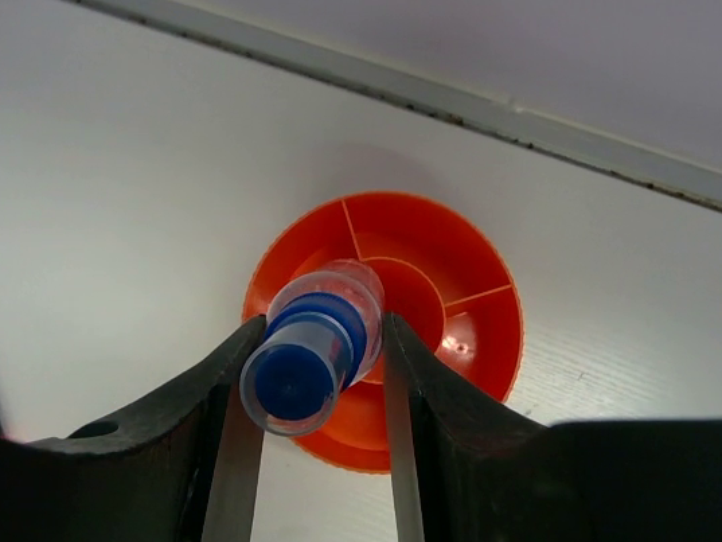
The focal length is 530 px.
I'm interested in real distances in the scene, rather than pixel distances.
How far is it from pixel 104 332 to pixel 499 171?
0.316 metres

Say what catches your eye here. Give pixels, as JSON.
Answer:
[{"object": "blue-capped clear bottle", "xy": [309, 354]}]

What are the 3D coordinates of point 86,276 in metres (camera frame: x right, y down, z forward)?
(-0.205, 0.004, 0.390)

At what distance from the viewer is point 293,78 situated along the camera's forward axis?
0.427 metres

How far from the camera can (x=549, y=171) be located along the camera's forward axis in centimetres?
40.3

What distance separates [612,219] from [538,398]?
14.2 cm

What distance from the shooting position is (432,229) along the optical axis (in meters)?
0.304

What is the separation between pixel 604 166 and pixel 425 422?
1.289 ft

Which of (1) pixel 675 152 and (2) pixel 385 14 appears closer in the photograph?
(2) pixel 385 14

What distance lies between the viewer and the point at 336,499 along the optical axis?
35.2 centimetres

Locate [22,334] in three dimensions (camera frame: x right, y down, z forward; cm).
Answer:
(-24.9, 4.6, 38.0)

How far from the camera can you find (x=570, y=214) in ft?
1.293

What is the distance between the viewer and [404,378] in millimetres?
99

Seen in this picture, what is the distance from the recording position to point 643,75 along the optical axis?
0.346 meters

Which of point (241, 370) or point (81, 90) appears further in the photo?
point (81, 90)

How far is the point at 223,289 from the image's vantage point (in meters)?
0.385

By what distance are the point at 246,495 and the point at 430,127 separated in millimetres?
353

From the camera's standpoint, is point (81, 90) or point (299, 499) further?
point (81, 90)
